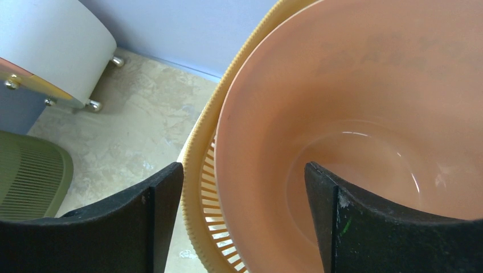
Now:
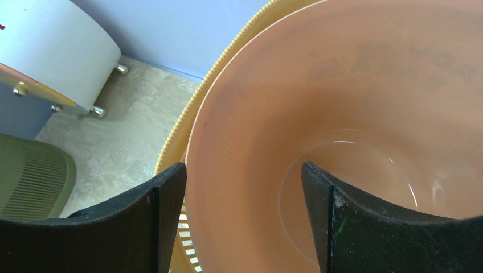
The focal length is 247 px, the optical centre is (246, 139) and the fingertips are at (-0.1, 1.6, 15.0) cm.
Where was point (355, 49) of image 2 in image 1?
[366, 40]
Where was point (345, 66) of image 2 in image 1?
[355, 57]
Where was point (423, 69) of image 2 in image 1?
[431, 58]
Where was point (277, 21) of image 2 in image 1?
[295, 13]
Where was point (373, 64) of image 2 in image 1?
[383, 55]
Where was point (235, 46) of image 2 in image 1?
[254, 39]
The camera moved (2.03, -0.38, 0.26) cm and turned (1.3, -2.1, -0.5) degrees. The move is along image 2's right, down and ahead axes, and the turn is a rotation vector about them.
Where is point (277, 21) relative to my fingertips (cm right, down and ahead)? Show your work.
Same point in image 1: (295, 13)
Lens distortion: small
Corrected for the turn = (295, 13) rotated by (-1.3, 2.1, 0.5) degrees = (305, 19)
Disparity in x = 305 - 277 = 28 px
Pixels from centre = 305 - 246 = 59 px
Depth = (focal length * move right - pixels from centre * move ahead) / disparity = (247 * 2.03 - 59 * 0.26) / 28 = (501.41 - 15.34) / 28 = 486.07 / 28 = 17.4 cm
Right of the camera = (x - centre x) * depth / focal length = (277 - 246) * 17.4 / 247 = 2.2 cm
Down from the camera = (y - centre y) * depth / focal length = (21 - 139) * 17.4 / 247 = -8.3 cm
From the fingertips = (right, down, depth) - fingertips = (2.2, -8.3, 17.4) - (-0.1, 1.6, 15.0) = (2.3, -9.9, 2.4) cm
Is that point where the fingertips would close? no
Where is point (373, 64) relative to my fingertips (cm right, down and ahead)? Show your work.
Same point in image 1: (383, 55)
Lens distortion: small
Corrected for the turn = (383, 55) rotated by (-1.3, 2.1, 0.5) degrees = (395, 61)
Disparity in x = 395 - 373 = 22 px
Pixels from centre = 395 - 246 = 149 px
Depth = (focal length * move right - pixels from centre * move ahead) / disparity = (247 * 2.03 - 149 * 0.26) / 22 = (501.41 - 38.74) / 22 = 462.67 / 22 = 21.0 cm
Right of the camera ~ 11.0 cm
Down from the camera ~ -6.5 cm
From the fingertips = (right, down, depth) - fingertips = (11.0, -6.5, 21.0) - (-0.1, 1.6, 15.0) = (11.1, -8.1, 6.0) cm
Is that point where the fingertips would close? no
